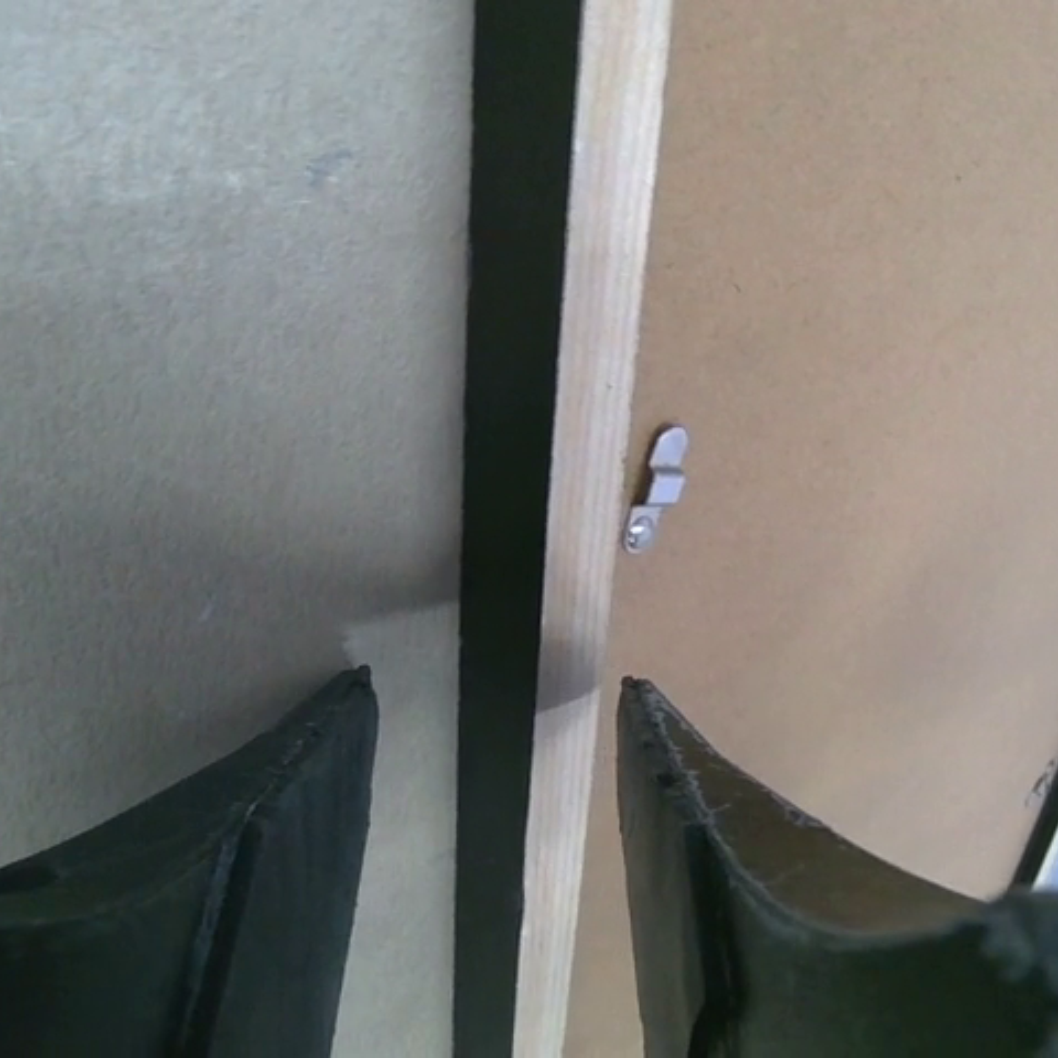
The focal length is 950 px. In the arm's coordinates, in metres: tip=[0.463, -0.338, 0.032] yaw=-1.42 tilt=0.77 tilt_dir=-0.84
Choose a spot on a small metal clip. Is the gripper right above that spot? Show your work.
Small metal clip: pixel (664, 490)
Spot straight below the gripper: (461, 667)
Offset right in the picture ~ 0.040 m
Offset up in the picture ~ 0.022 m
Picture right, in the arm's axes = (cos(yaw), sin(yaw)) = (cos(-1.42), sin(-1.42)) = (0.150, -0.989)
Picture up, in the arm's axes = (-sin(yaw), cos(yaw)) = (0.989, 0.150)
Move = offset right * picture right + offset up * picture up = 0.040 * (0.150, -0.989) + 0.022 * (0.989, 0.150) = (0.028, -0.036) m
New position = tip + move = (0.463, -0.338) + (0.028, -0.036) = (0.491, -0.374) m
Length of the move = sqrt(0.028**2 + (-0.036)**2) = 0.046 m
Lined up (within 0.02 m)? 0.046 >= 0.02, so no
